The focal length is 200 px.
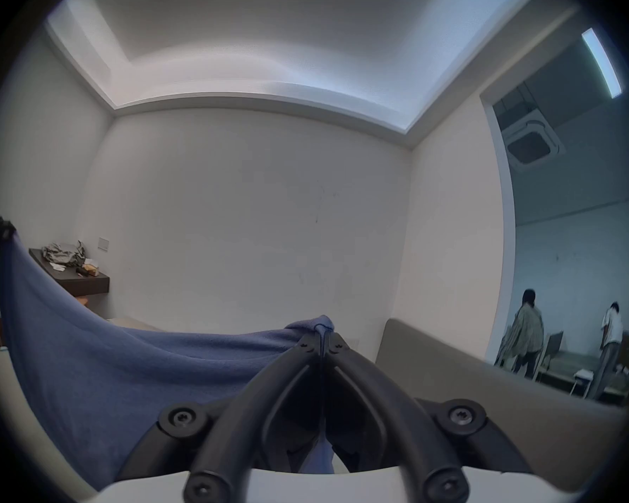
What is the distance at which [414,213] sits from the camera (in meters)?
1.309

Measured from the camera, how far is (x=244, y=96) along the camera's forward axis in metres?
1.185

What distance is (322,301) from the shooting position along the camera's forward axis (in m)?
1.290

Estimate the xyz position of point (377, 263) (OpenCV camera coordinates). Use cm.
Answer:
(43.5, 8.6, 134.7)

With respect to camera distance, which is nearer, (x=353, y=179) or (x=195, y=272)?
(x=195, y=272)

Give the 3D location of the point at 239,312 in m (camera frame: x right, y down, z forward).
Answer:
(-0.491, 0.403, 1.229)

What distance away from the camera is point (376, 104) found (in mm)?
1326

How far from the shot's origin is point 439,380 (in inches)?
24.72

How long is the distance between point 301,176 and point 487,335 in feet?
4.552

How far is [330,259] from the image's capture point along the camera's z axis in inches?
51.83

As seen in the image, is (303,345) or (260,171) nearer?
(303,345)

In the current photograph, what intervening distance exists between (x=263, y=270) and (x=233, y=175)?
70.2 cm

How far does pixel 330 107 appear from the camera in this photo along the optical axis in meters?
1.242

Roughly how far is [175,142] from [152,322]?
1.439 m

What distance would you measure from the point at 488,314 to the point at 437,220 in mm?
645

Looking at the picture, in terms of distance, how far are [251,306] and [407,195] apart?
4.532 ft

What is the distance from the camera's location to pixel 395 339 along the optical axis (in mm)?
1109

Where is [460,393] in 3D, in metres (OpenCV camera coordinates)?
(0.541, 0.536, 0.492)

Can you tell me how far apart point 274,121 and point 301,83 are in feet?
1.395

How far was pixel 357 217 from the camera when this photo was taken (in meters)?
1.356
